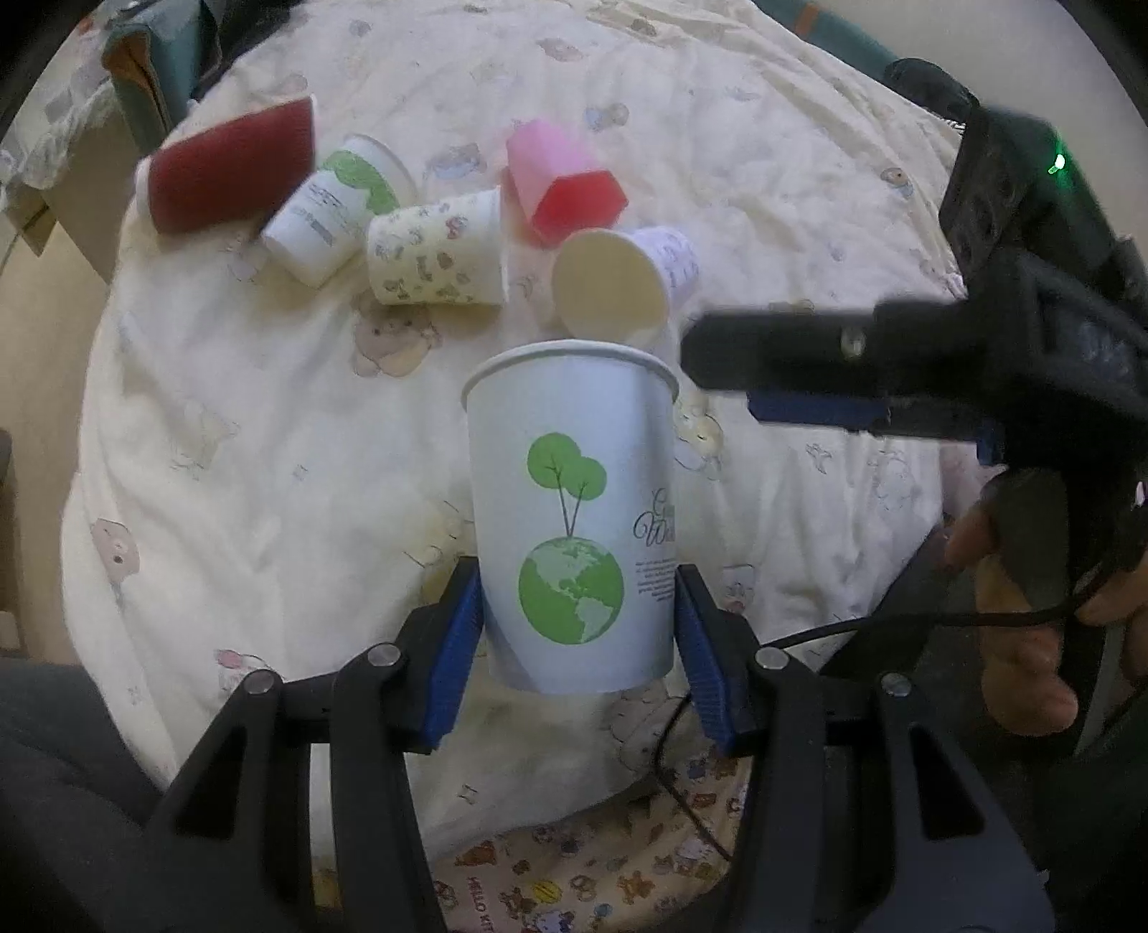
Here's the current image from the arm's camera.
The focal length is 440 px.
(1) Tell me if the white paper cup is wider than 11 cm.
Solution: no
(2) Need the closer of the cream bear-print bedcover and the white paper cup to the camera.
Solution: the white paper cup
